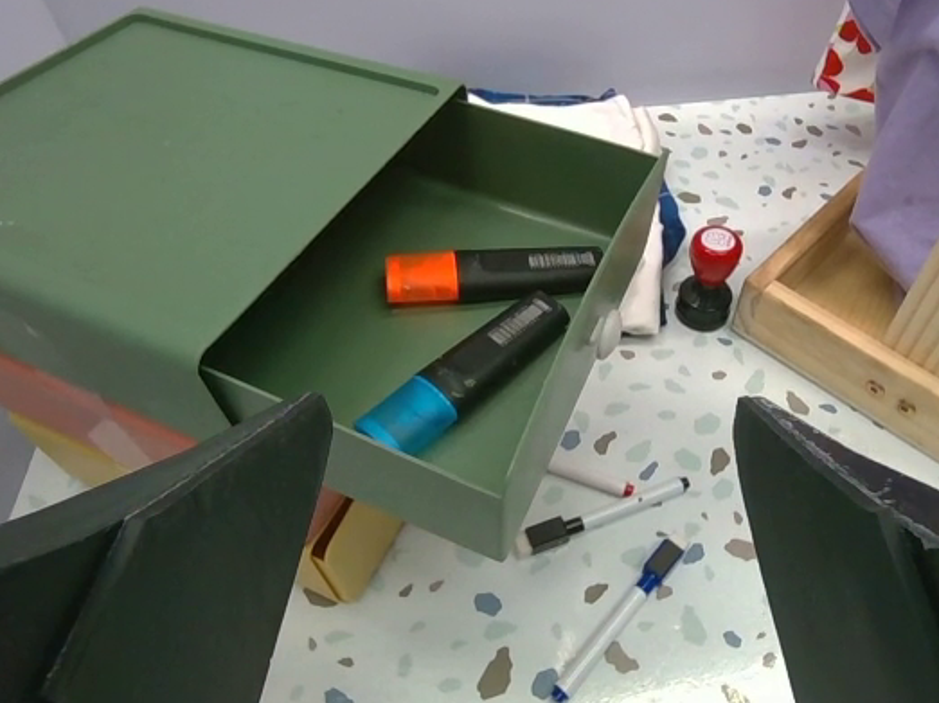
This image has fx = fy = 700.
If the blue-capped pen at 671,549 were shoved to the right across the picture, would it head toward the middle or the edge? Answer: the edge
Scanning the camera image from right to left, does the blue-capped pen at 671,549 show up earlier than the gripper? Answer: yes
